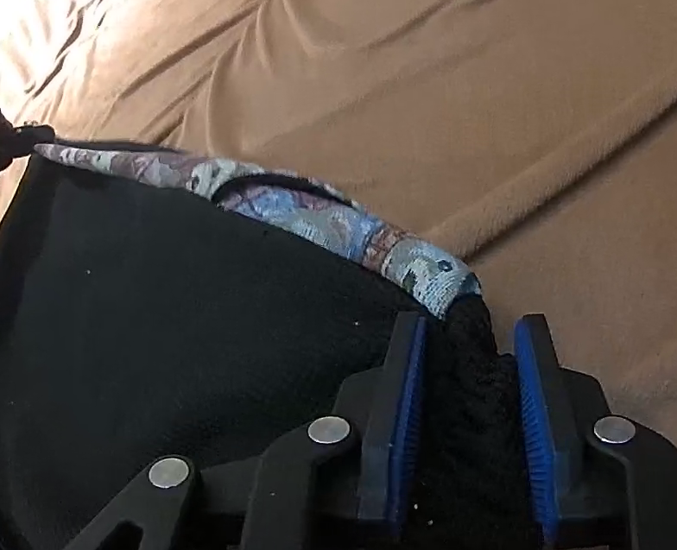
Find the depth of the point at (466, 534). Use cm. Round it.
10cm

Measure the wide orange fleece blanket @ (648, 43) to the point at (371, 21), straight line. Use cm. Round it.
16cm

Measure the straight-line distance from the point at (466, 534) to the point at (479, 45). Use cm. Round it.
22cm

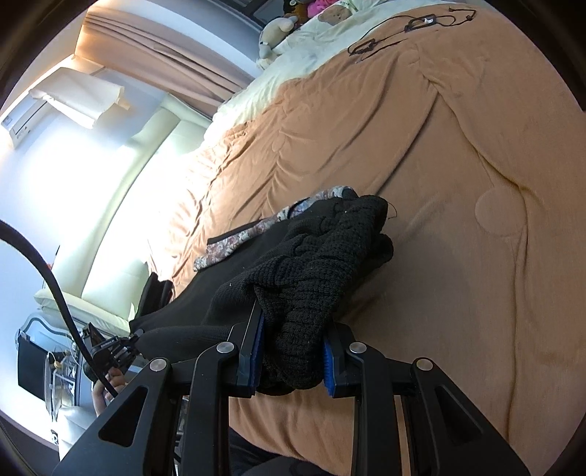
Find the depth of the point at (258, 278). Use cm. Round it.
11cm

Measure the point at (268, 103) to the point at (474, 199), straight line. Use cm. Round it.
94cm

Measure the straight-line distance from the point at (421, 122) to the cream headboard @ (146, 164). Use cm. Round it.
134cm

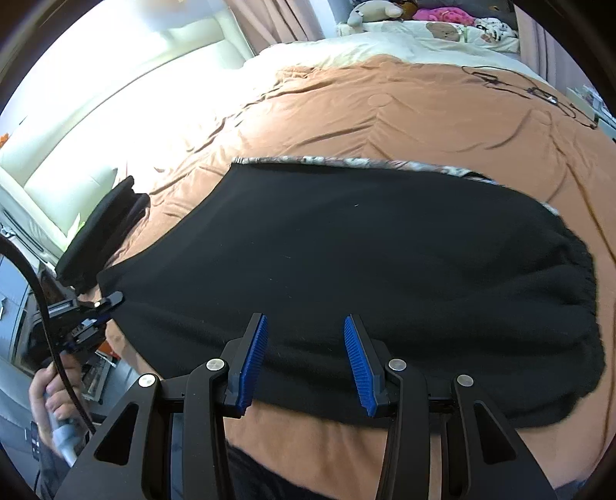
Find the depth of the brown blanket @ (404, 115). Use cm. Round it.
37cm

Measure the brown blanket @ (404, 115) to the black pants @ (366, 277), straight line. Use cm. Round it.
36cm

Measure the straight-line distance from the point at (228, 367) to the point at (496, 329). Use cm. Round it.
16cm

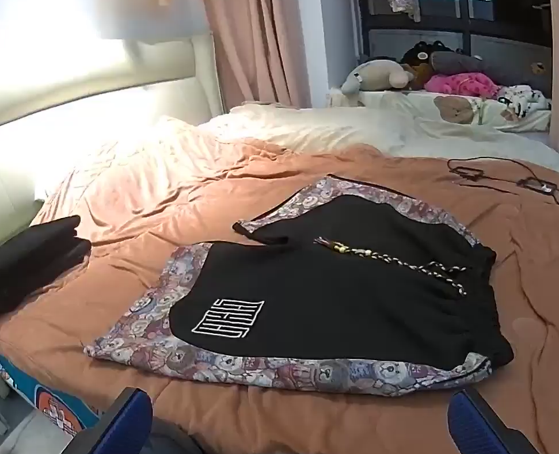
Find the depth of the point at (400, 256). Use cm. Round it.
41cm

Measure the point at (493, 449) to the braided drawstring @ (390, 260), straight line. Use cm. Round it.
34cm

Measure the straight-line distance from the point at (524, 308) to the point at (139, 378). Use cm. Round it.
39cm

